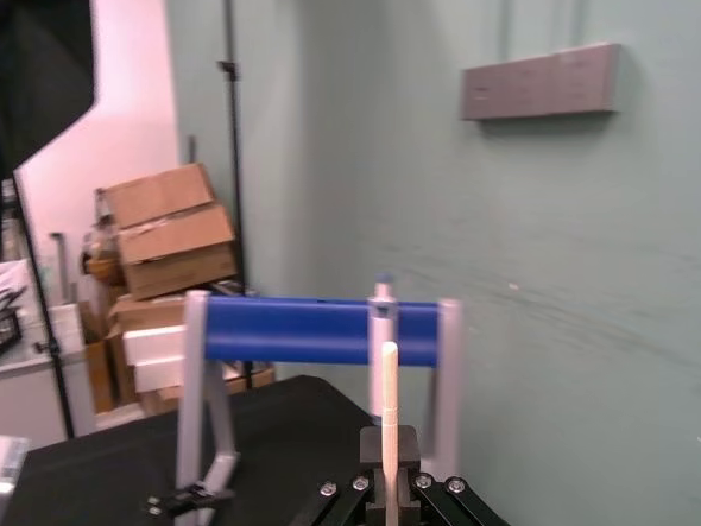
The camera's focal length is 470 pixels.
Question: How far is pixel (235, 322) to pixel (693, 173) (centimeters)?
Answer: 58.6cm

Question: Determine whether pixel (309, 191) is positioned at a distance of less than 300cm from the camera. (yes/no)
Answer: Yes

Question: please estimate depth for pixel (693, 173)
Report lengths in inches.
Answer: 22.7in

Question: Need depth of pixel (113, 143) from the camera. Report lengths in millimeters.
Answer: 2371mm

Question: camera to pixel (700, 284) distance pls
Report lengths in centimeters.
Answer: 58.3cm

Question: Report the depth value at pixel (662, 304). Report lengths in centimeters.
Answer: 62.3cm

